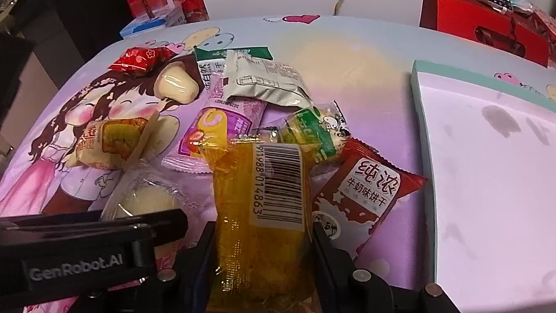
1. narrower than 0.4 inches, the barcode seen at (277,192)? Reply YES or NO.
NO.
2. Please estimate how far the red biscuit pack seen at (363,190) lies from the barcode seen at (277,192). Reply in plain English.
The direct distance between the red biscuit pack seen at (363,190) and the barcode seen at (277,192) works out to 2.3 inches.
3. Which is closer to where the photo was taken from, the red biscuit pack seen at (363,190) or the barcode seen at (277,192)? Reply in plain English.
The red biscuit pack seen at (363,190) and the barcode seen at (277,192) differ in depth, and the closer of them is the barcode.
